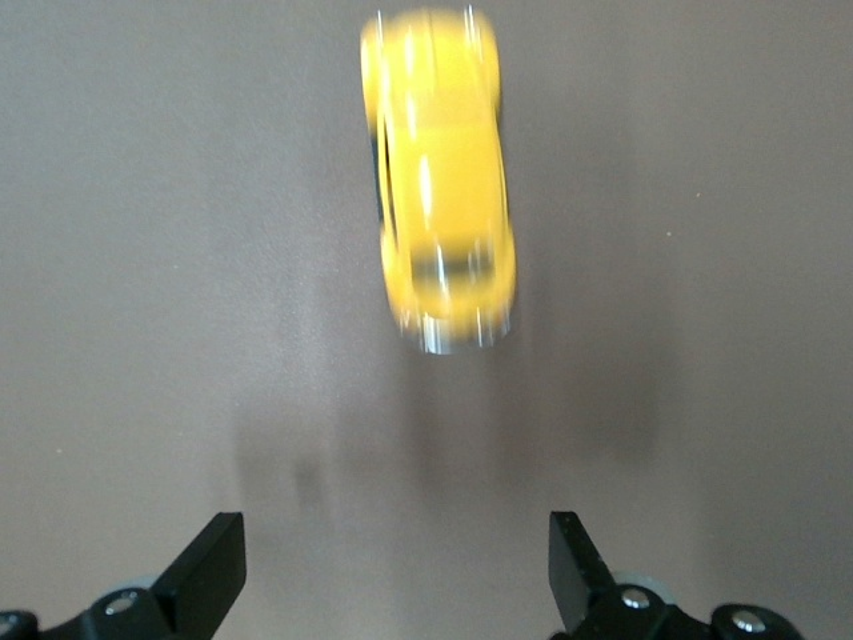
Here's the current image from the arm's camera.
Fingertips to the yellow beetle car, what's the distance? About 4.1 inches.
